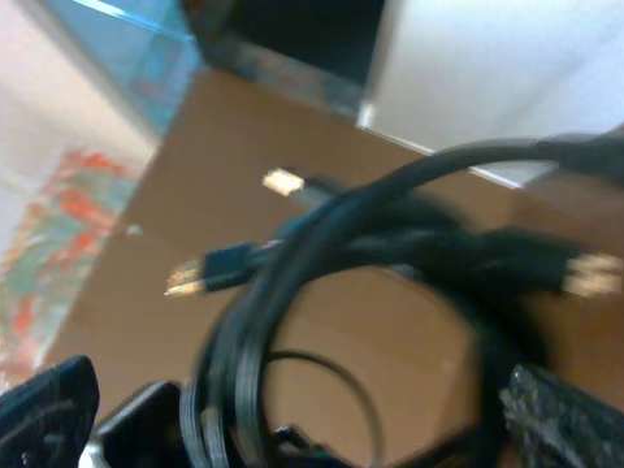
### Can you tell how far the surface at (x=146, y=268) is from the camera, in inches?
35.6 in.

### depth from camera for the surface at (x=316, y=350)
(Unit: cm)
88.1 cm.

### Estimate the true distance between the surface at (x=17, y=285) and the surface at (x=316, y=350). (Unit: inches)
96.5 in.

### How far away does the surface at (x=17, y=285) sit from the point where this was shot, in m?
2.533 m.

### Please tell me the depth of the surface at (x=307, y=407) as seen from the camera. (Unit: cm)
85.8 cm.

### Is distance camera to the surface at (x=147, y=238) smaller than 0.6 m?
No.

